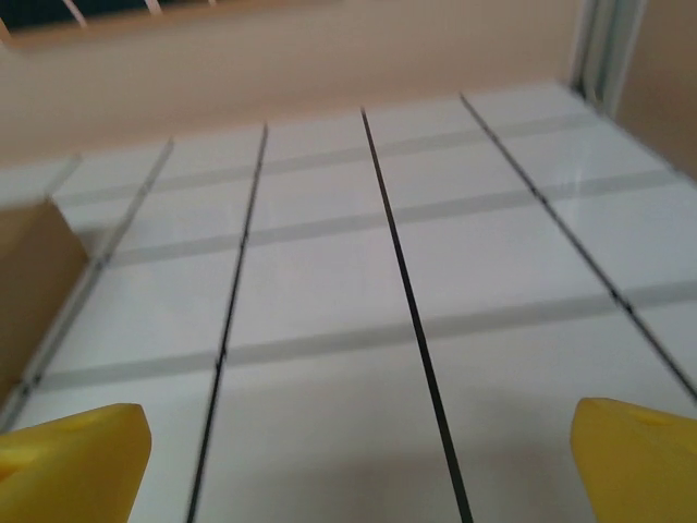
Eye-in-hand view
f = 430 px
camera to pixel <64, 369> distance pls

It's roughly 22.4 cm from the lens.

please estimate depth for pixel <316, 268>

Roughly 26.0 cm from the viewpoint.

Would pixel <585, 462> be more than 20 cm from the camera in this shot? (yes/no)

No

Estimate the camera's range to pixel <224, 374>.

The depth is 20.8 cm.

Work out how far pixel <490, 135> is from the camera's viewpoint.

I'd estimate 36.2 cm.

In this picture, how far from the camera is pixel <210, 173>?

About 37.6 cm from the camera.

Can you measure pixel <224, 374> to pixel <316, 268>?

I'd say 8.3 cm.

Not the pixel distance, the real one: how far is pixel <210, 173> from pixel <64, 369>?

I get 20.5 cm.

